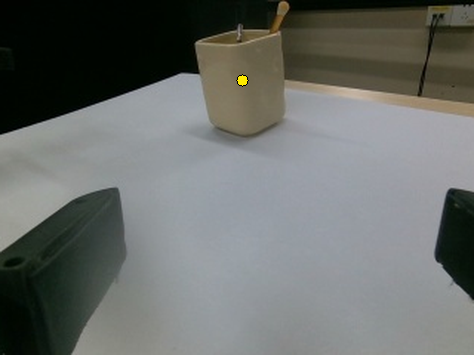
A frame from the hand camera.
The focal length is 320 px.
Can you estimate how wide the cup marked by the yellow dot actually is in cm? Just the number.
9.6
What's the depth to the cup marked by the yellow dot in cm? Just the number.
35.1
